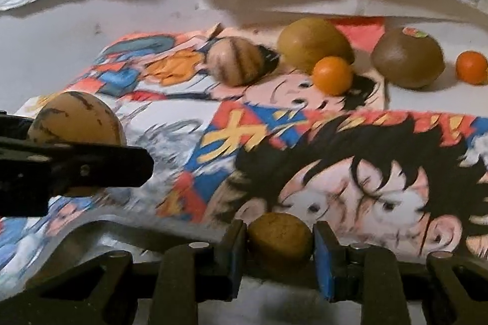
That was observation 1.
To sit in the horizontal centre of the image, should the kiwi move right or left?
left
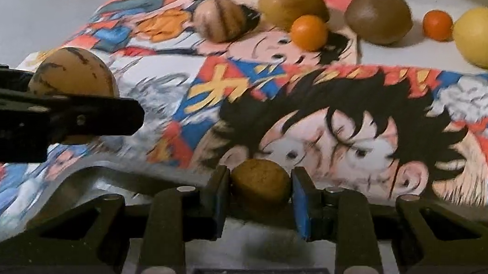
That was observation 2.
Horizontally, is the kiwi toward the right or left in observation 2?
right
